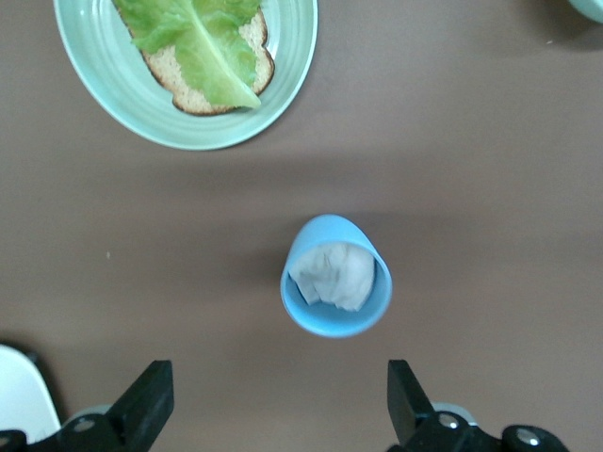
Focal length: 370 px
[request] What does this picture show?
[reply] A robot gripper's view looks down on a brownish-grey surface holding a blue cup with something white and crumpled inside, and a pale green plate with bread and lettuce.
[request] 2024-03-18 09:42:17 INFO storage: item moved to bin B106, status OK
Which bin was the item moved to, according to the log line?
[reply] B106
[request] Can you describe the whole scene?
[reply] The camera looks down at a smooth brownish-grey surface with a light blue cup near the middle, which has a crumpled white wad in it. At the top left is a pale green plate with a slice of bread and a lettuce leaf on it. Two black gripper fingers reach in from the bottom edge, and parts of other pale objects show at the lower left and top right.
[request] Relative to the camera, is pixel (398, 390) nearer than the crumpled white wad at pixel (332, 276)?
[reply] yes
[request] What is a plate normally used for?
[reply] A plate is normally used for holding or serving food.
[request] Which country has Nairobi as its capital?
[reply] Kenya
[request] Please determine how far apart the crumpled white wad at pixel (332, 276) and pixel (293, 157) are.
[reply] approximately 0.117 meters
